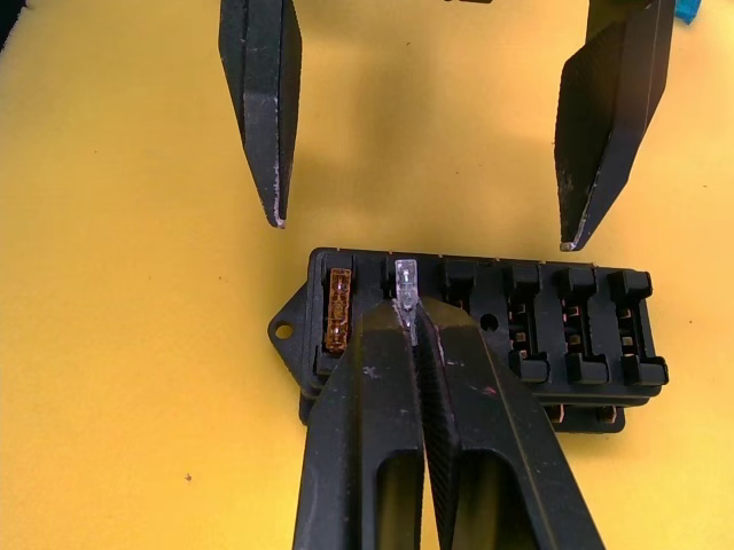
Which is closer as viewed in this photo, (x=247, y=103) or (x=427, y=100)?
(x=247, y=103)

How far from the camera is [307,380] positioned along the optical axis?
110 millimetres

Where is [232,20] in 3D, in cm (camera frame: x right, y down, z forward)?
(-3.1, -5.8, 10.1)

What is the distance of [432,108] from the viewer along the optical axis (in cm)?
16.5

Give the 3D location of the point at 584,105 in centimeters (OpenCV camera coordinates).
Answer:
(5.4, -4.2, 11.2)

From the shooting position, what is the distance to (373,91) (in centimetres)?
16.5

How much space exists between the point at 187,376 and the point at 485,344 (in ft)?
0.291

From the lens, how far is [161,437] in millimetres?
121

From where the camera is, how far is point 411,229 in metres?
0.148

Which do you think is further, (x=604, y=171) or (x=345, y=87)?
(x=345, y=87)

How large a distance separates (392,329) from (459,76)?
129 millimetres

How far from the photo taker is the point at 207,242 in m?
0.140

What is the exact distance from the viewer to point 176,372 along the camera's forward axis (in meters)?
0.127

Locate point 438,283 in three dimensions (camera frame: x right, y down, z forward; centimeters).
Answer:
(1.9, 0.2, 12.1)

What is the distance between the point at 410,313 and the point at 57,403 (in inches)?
3.92

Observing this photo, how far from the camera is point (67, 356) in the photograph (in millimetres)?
125

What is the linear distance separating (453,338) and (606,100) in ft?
0.231

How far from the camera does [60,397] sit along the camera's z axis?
12.2 cm

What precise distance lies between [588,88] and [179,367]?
131 mm

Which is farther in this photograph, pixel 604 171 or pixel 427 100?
pixel 427 100
